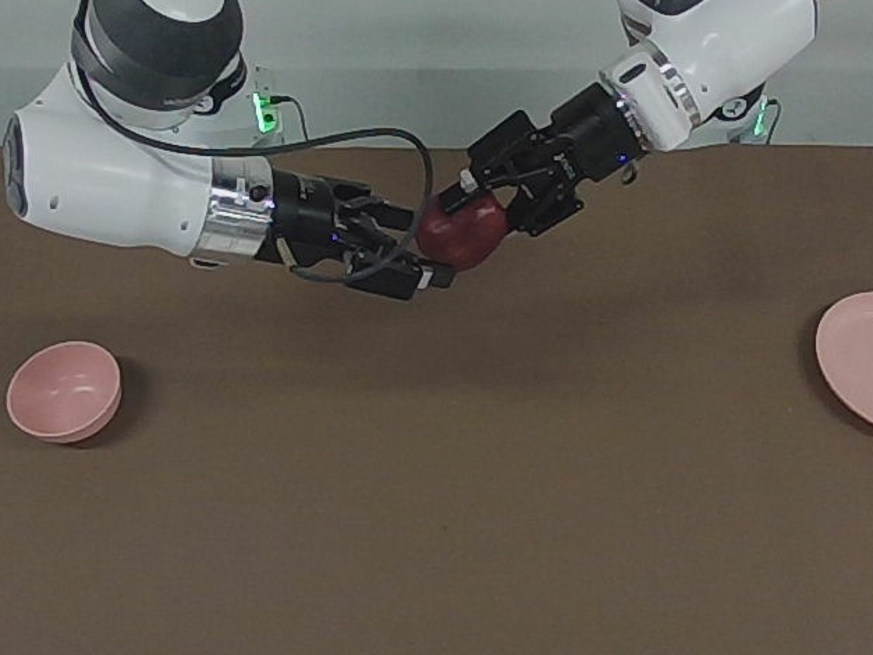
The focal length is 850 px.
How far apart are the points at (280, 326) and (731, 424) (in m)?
0.549
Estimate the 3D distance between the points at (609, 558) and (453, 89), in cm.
133.3
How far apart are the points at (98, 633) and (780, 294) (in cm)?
87.2
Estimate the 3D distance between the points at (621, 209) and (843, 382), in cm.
36.0
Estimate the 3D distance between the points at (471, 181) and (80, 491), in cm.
55.4
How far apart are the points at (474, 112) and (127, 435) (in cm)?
130.0
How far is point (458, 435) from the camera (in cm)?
97.1
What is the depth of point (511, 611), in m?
0.856
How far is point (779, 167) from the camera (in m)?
1.217
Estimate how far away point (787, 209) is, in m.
1.171
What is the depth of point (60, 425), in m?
0.965
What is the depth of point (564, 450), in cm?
96.3
